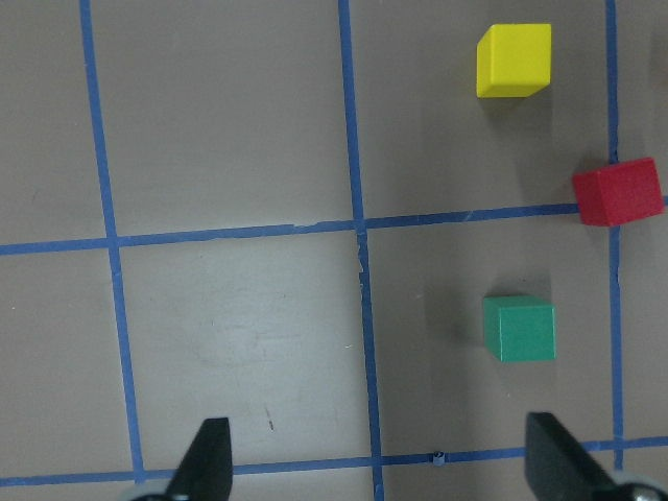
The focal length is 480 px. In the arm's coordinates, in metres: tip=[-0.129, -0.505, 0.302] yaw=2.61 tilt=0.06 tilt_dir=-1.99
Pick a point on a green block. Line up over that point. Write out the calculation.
Green block: pixel (520, 334)
Going straight down, the gripper lands at: (354, 295)
Gap right in the picture ≈ 0.142 m
Gap up in the picture ≈ -0.030 m
Picture right, in the arm's axes = (cos(yaw), sin(yaw)) = (cos(2.61), sin(2.61)) = (-0.862, 0.507)
Picture up, in the arm's axes = (-sin(yaw), cos(yaw)) = (-0.507, -0.862)
Move = gap right × picture right + gap up × picture up = 0.142 × (-0.862, 0.507) + (-0.030) × (-0.507, -0.862) = (-0.107, 0.098) m
Goal = tip + move = (-0.129, -0.505) + (-0.107, 0.098) = (-0.236, -0.407) m
Distance to move = √((-0.107)² + 0.098²) = 0.145 m
Already lined up (within 0.02 m)? 0.145 ≥ 0.02, so no
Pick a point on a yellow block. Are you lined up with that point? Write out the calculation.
Yellow block: pixel (514, 51)
Going straight down, the gripper lands at: (354, 295)
Gap right in the picture ≈ 0.134 m
Gap up in the picture ≈ 0.208 m
Picture right, in the arm's axes = (cos(yaw), sin(yaw)) = (cos(2.61), sin(2.61)) = (-0.862, 0.507)
Picture up, in the arm's axes = (-sin(yaw), cos(yaw)) = (-0.507, -0.862)
Move = gap right × picture right + gap up × picture up = 0.134 × (-0.862, 0.507) + 0.208 × (-0.507, -0.862) = (-0.221, -0.111) m
Goal = tip + move = (-0.129, -0.505) + (-0.221, -0.111) = (-0.350, -0.616) m
Distance to move = √((-0.221)² + (-0.111)²) = 0.247 m
Lined up (within 0.02 m)? 0.247 ≥ 0.02, so no
